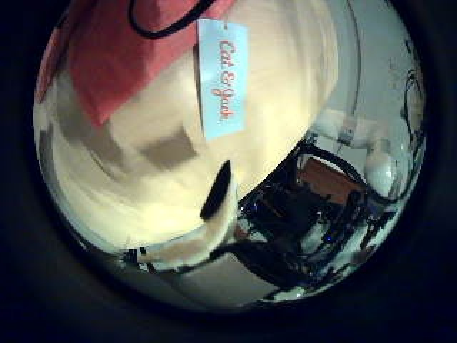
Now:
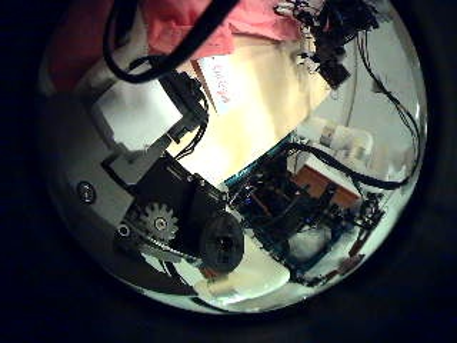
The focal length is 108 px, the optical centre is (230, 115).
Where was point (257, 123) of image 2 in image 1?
[270, 132]
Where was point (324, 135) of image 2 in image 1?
[345, 132]
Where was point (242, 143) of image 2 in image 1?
[248, 166]
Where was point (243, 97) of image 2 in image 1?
[245, 92]
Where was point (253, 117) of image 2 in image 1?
[264, 125]
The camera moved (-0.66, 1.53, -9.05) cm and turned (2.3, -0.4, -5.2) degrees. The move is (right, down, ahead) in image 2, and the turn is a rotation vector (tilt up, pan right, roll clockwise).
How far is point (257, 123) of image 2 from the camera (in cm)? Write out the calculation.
Same point in image 1: (270, 132)
Lens distortion: small
Corrected for the turn = (270, 132) rotated by (-2.3, 0.4, 5.2) degrees = (269, 140)
Parallax in y = 140 − 123 = 17 px
Pixels from centre = 140 − 115 = 25 px
Depth = (focal length × move down − pixels from centre × move ahead) / parallax = (108 × 1.53 − 25 × (-9.05)) / 17 = (165.24 − (-226.25)) / 17 = 391.49 / 17 = 23.0 cm
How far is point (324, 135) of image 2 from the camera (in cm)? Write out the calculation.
Same point in image 1: (345, 132)
Lens distortion: too large to triangulate
Depth ≈ 29.6 cm
